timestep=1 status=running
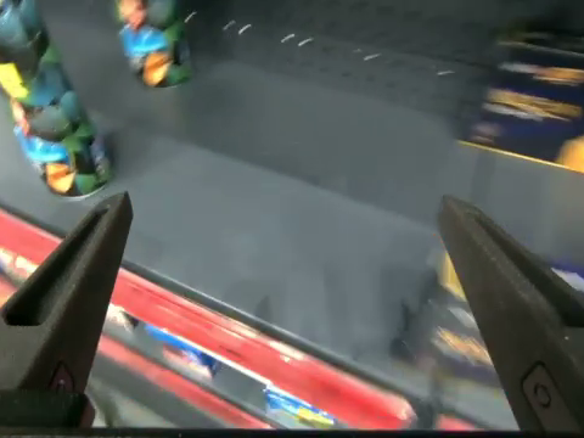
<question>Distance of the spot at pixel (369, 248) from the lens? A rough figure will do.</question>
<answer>326 mm</answer>
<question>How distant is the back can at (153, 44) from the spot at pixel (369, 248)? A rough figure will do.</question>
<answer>302 mm</answer>
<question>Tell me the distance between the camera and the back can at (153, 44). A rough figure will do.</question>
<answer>405 mm</answer>
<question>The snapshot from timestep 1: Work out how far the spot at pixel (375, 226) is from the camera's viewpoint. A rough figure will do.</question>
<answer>338 mm</answer>
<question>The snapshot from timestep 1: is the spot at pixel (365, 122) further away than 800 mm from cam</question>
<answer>No</answer>
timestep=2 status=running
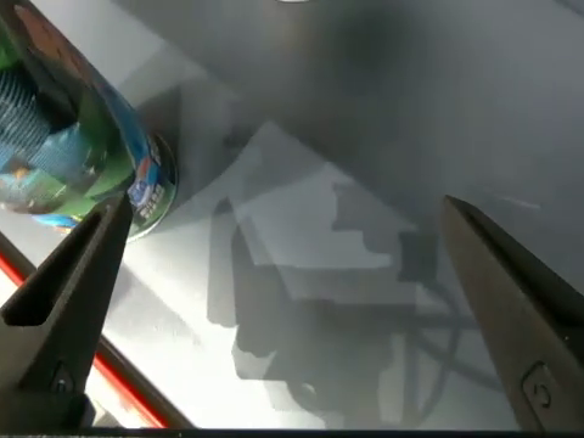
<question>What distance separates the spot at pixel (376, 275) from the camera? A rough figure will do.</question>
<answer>207 mm</answer>
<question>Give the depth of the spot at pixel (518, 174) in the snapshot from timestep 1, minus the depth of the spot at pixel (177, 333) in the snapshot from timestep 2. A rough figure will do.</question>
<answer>169 mm</answer>
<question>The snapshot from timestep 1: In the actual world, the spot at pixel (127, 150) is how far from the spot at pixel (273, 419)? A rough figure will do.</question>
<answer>450 mm</answer>
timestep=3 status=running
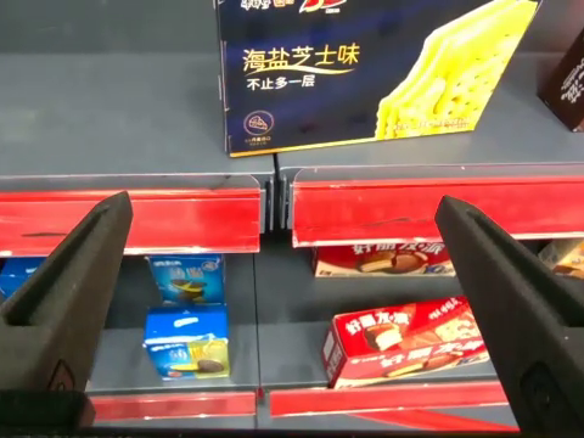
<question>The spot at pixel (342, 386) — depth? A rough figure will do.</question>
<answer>538 mm</answer>
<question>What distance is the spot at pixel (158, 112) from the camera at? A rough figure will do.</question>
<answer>260 mm</answer>
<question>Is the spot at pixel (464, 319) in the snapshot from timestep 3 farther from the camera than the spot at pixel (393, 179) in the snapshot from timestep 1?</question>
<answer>Yes</answer>
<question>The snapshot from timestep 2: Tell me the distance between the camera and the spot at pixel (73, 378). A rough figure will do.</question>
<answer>78 mm</answer>
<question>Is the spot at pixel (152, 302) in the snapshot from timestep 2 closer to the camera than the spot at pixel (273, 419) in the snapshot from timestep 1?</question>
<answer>Yes</answer>
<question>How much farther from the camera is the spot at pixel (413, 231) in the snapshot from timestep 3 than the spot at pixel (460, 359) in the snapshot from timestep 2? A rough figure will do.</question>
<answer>49 mm</answer>
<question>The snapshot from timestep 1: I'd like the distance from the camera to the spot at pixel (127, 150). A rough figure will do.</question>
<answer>387 mm</answer>
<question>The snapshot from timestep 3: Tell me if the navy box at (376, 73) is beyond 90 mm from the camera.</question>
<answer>Yes</answer>
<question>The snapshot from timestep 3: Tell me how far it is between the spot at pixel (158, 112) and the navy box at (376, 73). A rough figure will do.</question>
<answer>141 mm</answer>
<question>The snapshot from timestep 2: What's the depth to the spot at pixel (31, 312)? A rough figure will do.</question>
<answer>75 mm</answer>
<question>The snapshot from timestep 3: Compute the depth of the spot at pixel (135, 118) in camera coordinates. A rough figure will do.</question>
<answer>255 mm</answer>
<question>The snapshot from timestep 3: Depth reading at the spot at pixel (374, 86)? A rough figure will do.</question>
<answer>217 mm</answer>
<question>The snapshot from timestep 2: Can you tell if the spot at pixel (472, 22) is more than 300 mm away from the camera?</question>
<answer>No</answer>
